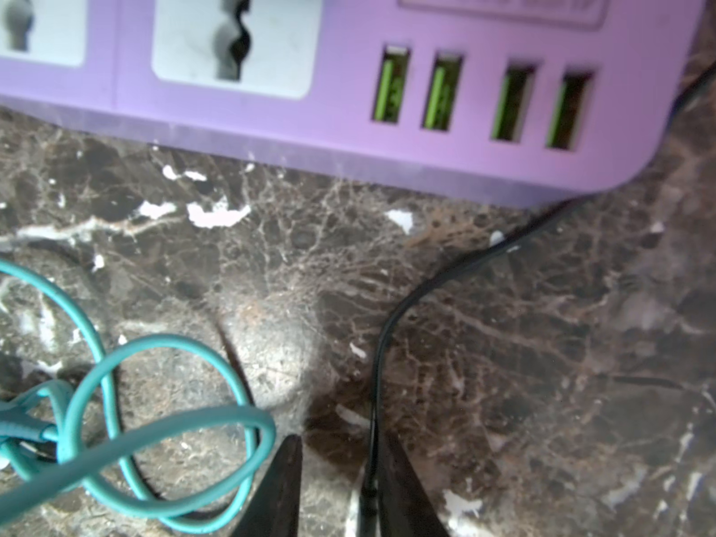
In the wrist camera image, what side-to-side and up-down translation aligns the tool tip with the purple power strip located at (622,40) (cm)?
Right by 4.7 cm, up by 9.8 cm.
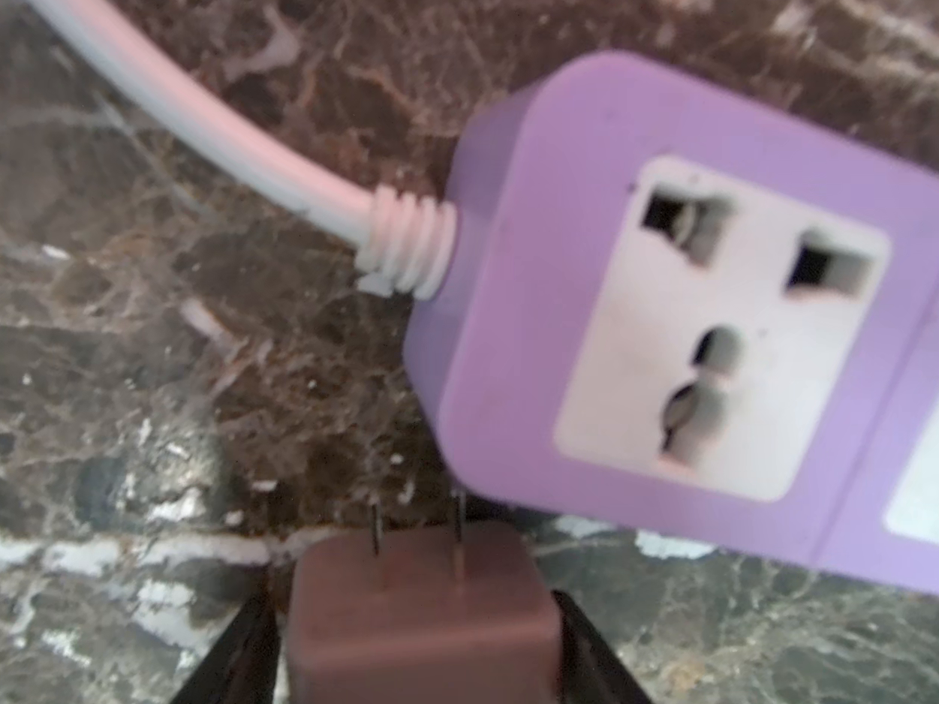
In the wrist camera image, what side-to-side and up-down translation aligns the tool tip with the pink plug adapter located at (711,272) (cm)?
Right by 3.5 cm, up by 6.8 cm.
